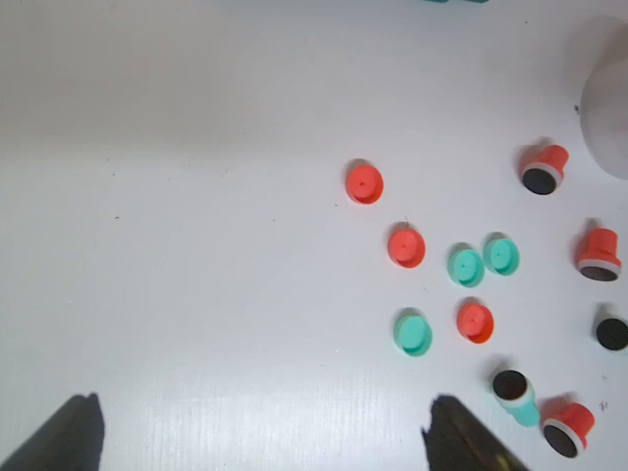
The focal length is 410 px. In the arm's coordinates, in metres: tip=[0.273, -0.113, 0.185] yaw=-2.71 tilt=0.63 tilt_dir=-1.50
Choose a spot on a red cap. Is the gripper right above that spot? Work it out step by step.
Red cap: at (365, 181)
Spot straight below the gripper: (197, 302)
Gap right in the picture ~ 0.118 m
Gap up in the picture ~ 0.077 m
Picture right, in the arm's axes = (cos(yaw), sin(yaw)) = (cos(-2.71), sin(-2.71)) = (-0.908, -0.418)
Picture up, in the arm's axes = (-sin(yaw), cos(yaw)) = (0.418, -0.908)
Move = gap right * picture right + gap up * picture up = 0.118 * (-0.908, -0.418) + 0.077 * (0.418, -0.908) = (-0.075, -0.119) m
Goal = tip + move = (0.273, -0.113) + (-0.075, -0.119) = (0.198, -0.232) m
Length of the move = sqrt((-0.075)**2 + (-0.119)**2) = 0.141 m
Lined up (within 0.02 m)? 0.141 >= 0.02, so no
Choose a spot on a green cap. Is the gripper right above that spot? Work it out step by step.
Green cap: at (467, 270)
Spot straight below the gripper: (197, 302)
Gap right in the picture ~ 0.201 m
Gap up in the picture ~ 0.016 m
Picture right, in the arm's axes = (cos(yaw), sin(yaw)) = (cos(-2.71), sin(-2.71)) = (-0.908, -0.418)
Picture up, in the arm's axes = (-sin(yaw), cos(yaw)) = (0.418, -0.908)
Move = gap right * picture right + gap up * picture up = 0.201 * (-0.908, -0.418) + 0.016 * (0.418, -0.908) = (-0.176, -0.099) m
Goal = tip + move = (0.273, -0.113) + (-0.176, -0.099) = (0.097, -0.212) m
Length of the move = sqrt((-0.176)**2 + (-0.099)**2) = 0.202 m
Lined up (within 0.02 m)? 0.202 >= 0.02, so no
